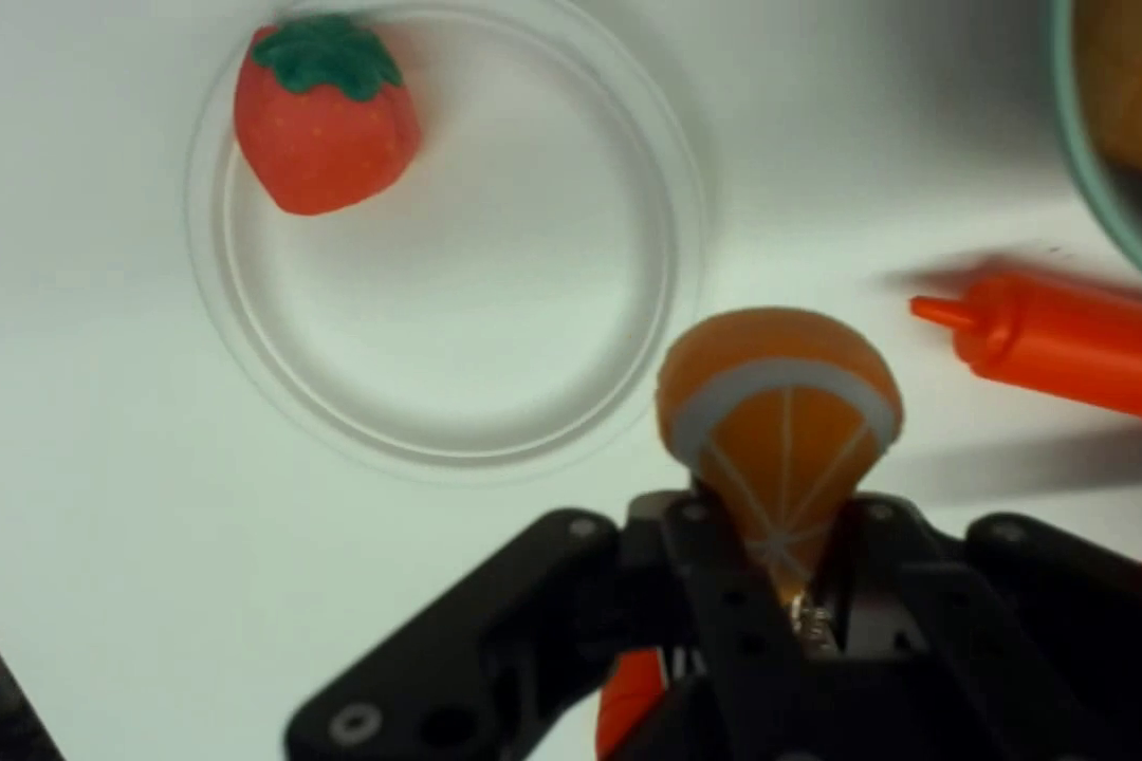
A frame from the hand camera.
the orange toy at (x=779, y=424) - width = 41 mm
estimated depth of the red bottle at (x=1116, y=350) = 238 mm
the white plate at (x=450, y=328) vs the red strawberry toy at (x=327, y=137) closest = the red strawberry toy
